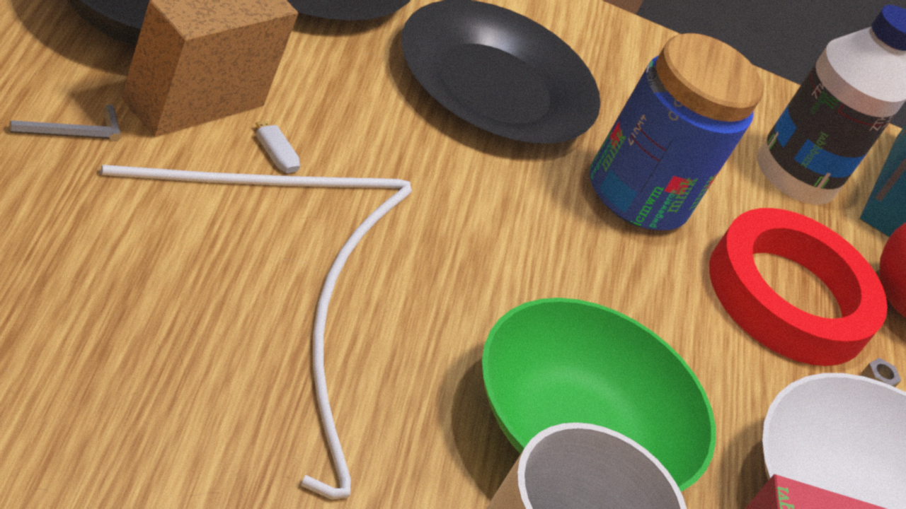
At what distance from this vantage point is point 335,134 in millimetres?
953

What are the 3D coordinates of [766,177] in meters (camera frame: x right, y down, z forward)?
(0.215, -0.053, 1.087)

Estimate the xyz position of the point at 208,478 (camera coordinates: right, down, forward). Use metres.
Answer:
(-0.115, 0.106, 0.746)

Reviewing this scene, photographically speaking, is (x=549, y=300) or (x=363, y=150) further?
(x=363, y=150)

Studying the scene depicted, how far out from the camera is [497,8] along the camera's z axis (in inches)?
42.61

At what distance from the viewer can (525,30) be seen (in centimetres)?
108.1

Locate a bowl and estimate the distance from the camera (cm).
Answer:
[597,382], 87.9 cm

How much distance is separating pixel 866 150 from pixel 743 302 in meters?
0.175

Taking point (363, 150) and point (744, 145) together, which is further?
point (744, 145)

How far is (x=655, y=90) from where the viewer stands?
0.943 meters

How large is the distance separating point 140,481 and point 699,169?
403 mm

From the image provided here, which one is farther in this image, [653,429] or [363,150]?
[363,150]

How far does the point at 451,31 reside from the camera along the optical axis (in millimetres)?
1056

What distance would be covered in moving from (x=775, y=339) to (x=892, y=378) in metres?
0.080

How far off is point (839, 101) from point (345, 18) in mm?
324

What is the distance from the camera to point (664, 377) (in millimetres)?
875

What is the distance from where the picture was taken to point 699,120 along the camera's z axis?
934 millimetres

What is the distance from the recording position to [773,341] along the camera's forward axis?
3.141 feet

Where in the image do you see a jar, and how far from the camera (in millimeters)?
(676, 131), 940 millimeters
